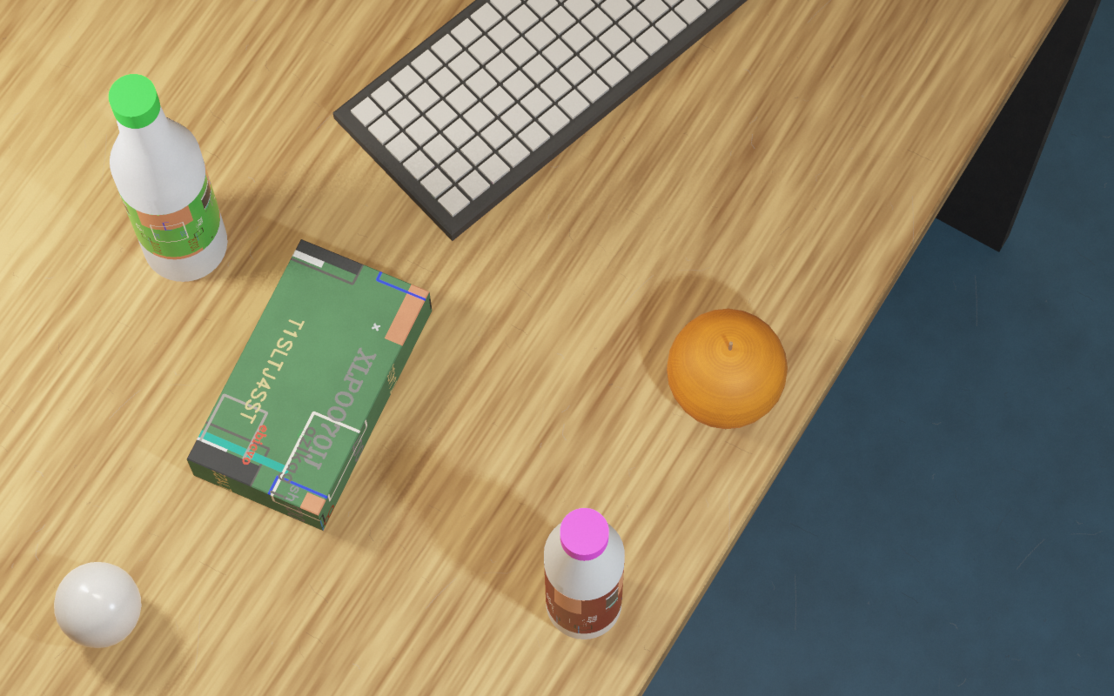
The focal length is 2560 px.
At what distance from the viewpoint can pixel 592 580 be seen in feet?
5.24

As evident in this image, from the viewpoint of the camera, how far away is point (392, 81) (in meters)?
1.84

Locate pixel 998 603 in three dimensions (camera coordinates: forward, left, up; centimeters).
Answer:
(235.2, -40.5, -23.4)

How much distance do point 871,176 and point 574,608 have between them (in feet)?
1.34

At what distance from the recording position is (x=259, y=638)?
1.71 metres

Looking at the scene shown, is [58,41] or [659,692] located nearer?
[58,41]

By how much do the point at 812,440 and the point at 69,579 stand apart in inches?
36.40

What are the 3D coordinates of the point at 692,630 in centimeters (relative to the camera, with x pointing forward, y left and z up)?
(234.5, -12.4, -25.8)

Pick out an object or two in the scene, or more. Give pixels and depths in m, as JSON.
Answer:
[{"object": "ball", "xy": [97, 605], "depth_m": 1.664}, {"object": "box", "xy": [311, 384], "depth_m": 1.738}]

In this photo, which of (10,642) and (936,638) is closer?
(10,642)

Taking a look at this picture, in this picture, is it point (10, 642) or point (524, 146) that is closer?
point (10, 642)

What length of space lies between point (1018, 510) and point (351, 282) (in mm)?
865

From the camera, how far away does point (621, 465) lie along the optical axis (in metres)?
1.75

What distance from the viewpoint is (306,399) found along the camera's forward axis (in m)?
1.73

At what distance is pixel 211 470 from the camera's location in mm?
1719

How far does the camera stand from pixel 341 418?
172.9 centimetres

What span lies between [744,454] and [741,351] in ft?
0.29

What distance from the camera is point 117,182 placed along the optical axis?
1679mm
